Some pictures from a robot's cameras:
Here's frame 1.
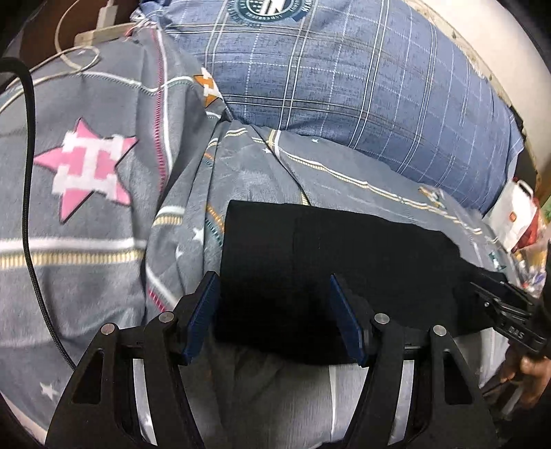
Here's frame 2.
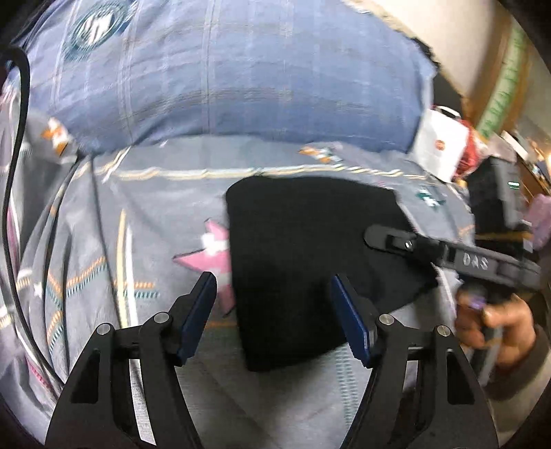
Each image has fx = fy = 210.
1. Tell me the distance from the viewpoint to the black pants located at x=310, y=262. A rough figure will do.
18 centimetres
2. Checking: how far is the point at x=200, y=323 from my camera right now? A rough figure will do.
9 centimetres
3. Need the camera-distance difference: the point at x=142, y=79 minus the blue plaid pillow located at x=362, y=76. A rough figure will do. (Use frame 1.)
-13 centimetres
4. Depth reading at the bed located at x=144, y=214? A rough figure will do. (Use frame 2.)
20 centimetres
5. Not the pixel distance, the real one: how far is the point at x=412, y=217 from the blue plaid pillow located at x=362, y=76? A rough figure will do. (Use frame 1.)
29 centimetres
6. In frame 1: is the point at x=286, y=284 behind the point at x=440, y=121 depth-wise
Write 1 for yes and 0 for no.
0
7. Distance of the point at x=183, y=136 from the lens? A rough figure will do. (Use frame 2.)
36 centimetres
